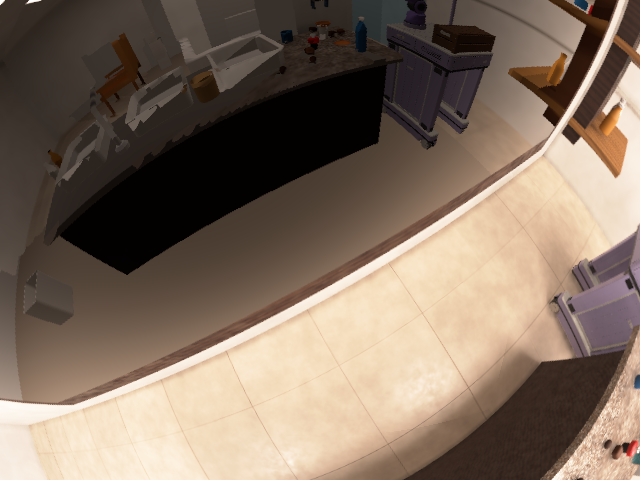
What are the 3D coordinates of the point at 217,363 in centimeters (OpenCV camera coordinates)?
(-65.8, 79.2, 138.0)

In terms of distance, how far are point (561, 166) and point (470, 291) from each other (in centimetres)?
203.6

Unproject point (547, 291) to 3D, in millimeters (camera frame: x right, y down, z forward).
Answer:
(1775, 402, 1352)

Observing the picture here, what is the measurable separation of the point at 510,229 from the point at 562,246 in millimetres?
655

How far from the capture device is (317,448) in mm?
1116

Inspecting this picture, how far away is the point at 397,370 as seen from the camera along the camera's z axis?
1.29 m

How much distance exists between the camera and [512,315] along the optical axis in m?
1.33

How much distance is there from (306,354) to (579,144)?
317.3 cm

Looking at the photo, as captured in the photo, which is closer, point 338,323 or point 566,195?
point 338,323

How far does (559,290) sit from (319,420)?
204.9 centimetres

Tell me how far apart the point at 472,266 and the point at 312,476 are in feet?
5.68

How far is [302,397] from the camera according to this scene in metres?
1.27

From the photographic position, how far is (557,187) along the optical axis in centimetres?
174.3

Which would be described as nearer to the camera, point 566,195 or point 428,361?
point 428,361

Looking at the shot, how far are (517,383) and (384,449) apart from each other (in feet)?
3.26

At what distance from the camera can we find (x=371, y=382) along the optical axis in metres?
1.28

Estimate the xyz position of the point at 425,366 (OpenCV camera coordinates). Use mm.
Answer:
(634, 761, 1281)

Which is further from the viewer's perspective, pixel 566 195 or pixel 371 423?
pixel 566 195

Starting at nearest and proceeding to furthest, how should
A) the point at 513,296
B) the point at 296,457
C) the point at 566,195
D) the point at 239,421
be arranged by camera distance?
the point at 296,457 → the point at 239,421 → the point at 513,296 → the point at 566,195

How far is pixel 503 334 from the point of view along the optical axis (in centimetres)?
128.7

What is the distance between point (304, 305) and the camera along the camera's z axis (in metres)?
1.39

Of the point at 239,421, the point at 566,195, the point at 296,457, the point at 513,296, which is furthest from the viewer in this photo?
the point at 566,195

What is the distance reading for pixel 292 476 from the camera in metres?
1.03
